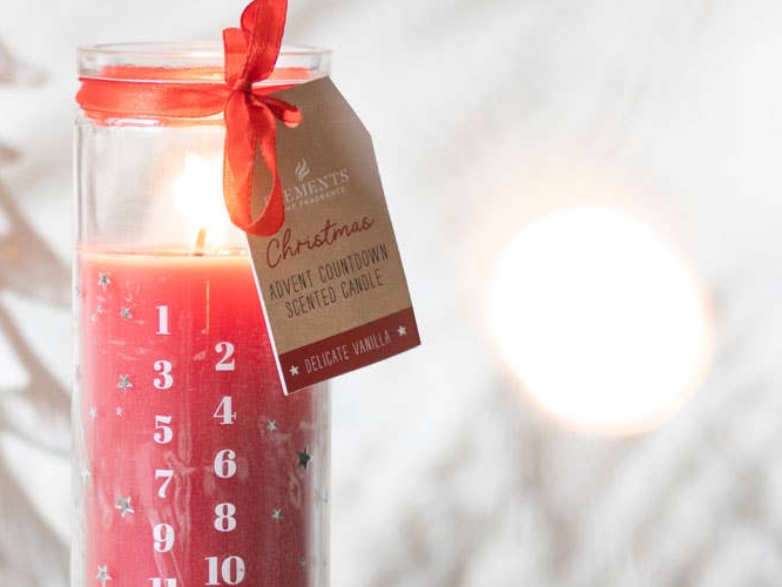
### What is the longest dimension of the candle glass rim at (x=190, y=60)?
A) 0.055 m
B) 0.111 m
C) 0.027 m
A)

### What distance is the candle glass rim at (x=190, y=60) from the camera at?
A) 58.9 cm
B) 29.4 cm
A)

